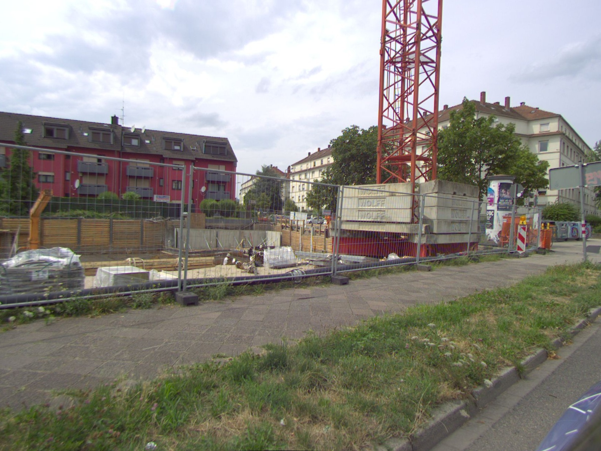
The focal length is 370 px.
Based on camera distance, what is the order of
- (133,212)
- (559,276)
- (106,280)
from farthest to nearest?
(133,212)
(559,276)
(106,280)

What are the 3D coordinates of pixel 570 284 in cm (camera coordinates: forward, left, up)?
(828, -574, -121)

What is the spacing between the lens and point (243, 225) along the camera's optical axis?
48539 millimetres

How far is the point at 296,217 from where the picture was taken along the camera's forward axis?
50106mm

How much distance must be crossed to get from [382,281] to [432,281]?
44.5 inches

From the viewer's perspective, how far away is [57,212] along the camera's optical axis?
115 feet

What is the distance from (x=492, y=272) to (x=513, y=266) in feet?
5.88

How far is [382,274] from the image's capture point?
8843 mm

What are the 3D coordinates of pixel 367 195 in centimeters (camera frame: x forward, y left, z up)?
(1665, -295, 127)

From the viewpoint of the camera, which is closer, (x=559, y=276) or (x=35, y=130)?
(x=559, y=276)

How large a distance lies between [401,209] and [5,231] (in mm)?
33134

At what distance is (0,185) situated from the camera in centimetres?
3477

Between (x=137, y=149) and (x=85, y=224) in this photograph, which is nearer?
(x=85, y=224)

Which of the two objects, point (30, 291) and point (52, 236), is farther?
point (52, 236)

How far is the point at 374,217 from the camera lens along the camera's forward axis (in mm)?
16304

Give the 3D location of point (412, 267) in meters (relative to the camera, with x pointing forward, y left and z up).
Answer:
(10.13, -2.97, -1.06)

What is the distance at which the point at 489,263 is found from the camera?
458 inches

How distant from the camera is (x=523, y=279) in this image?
877 centimetres

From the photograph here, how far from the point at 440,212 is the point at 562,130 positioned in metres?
51.0

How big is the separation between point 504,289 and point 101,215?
38183 millimetres

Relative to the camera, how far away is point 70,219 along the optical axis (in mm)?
34153

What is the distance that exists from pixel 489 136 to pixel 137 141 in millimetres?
44737

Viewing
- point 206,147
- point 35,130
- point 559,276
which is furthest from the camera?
point 206,147
